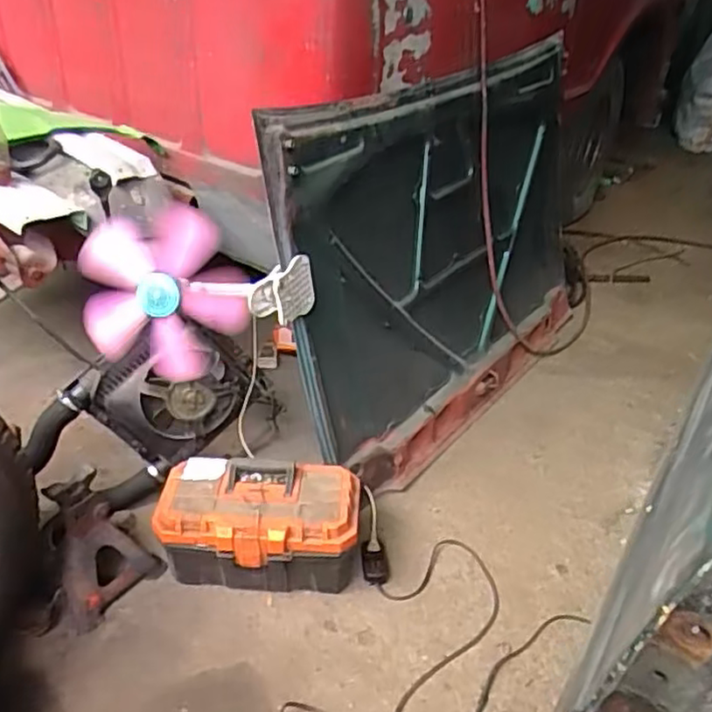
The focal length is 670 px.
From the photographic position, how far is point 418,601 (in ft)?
4.592

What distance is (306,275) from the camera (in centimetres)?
128.3

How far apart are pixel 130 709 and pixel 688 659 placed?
1.170m

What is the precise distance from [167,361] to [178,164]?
1.801ft

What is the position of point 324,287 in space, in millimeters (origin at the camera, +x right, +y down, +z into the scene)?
(-67, -144, 1410)

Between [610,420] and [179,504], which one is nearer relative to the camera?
[179,504]

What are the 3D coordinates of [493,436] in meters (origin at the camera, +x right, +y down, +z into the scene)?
(0.381, 0.221, 1.861)

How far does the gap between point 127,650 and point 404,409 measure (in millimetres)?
832

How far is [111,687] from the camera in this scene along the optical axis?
1.230 metres

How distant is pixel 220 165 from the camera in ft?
5.268

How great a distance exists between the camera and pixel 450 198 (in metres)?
1.747

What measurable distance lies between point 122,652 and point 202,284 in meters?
0.712

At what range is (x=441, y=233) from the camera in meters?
1.742

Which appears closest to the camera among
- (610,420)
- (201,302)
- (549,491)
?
(201,302)

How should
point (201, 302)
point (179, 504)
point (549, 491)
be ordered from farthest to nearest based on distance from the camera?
1. point (549, 491)
2. point (179, 504)
3. point (201, 302)

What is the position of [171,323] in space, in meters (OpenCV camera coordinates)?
(-0.378, -0.067, 1.381)

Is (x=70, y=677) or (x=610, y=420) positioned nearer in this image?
(x=70, y=677)

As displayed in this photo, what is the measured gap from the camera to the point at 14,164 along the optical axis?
149.6 centimetres

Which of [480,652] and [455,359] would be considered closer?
[480,652]

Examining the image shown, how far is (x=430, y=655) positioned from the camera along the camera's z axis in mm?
1298

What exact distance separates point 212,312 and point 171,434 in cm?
41.1

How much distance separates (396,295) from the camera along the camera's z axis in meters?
1.623

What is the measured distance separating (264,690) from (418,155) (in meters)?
1.193
